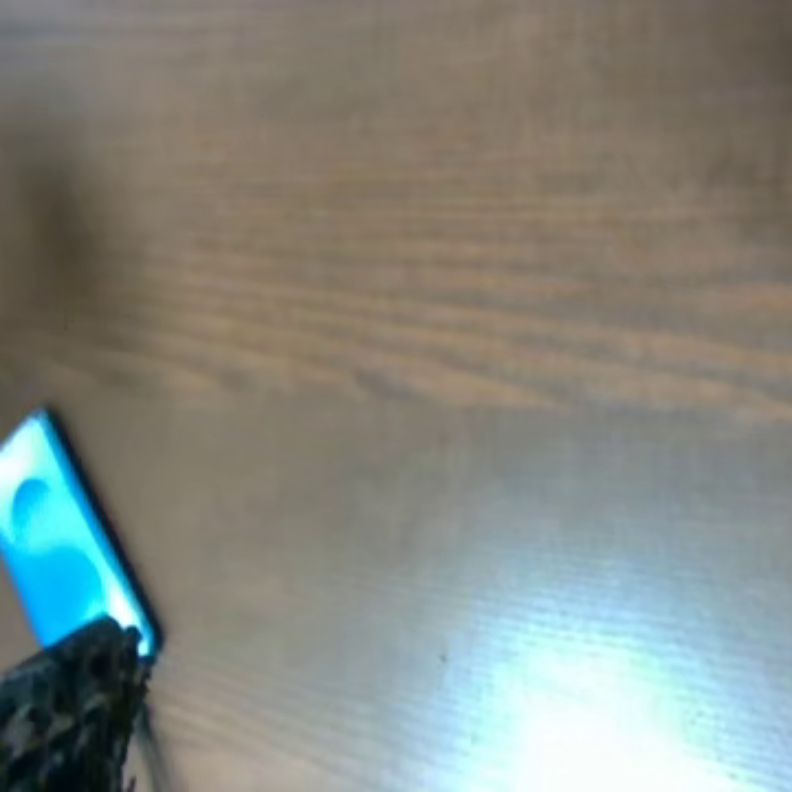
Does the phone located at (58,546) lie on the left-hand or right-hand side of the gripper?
left

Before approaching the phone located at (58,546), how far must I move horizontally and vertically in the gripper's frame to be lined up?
left: 9 in, down: 7 in

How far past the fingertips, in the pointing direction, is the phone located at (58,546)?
approx. 10 in

